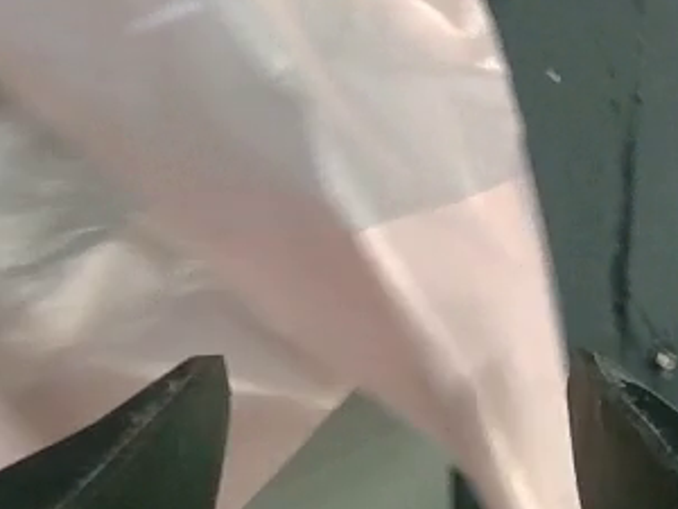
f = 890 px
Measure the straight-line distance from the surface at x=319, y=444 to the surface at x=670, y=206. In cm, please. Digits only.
13.3
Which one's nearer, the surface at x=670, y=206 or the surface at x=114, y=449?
surface at x=114, y=449
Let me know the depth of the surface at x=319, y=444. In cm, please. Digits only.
25.5
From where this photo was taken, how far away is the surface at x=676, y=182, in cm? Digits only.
27.5
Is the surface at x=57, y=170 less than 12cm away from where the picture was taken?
No.
